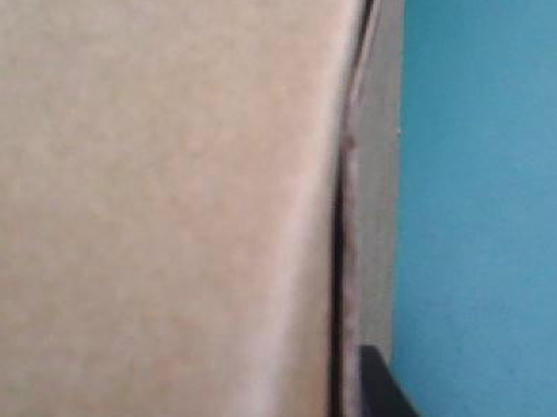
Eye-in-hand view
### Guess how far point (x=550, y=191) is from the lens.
11.4in

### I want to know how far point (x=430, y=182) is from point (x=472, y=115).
1.4in

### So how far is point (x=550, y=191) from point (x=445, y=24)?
3.7in

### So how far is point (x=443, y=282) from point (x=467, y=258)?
0.6in

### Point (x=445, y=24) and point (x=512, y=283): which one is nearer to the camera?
Point (x=512, y=283)

